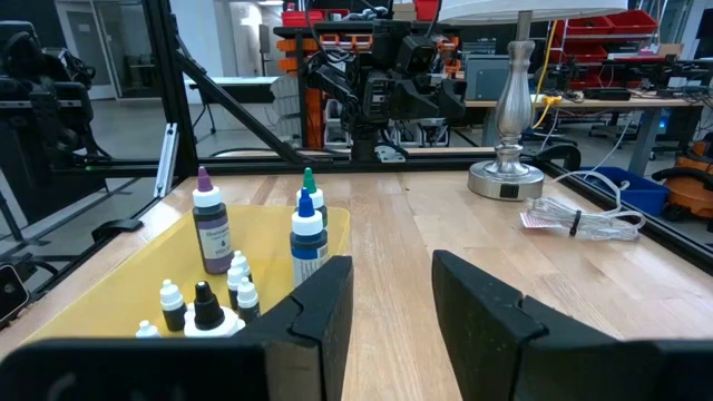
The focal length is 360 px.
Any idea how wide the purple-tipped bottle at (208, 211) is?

0.031 meters

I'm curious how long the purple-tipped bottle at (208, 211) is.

0.117 meters

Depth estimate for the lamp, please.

0.591 meters

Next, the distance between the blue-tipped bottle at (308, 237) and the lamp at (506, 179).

0.426 meters

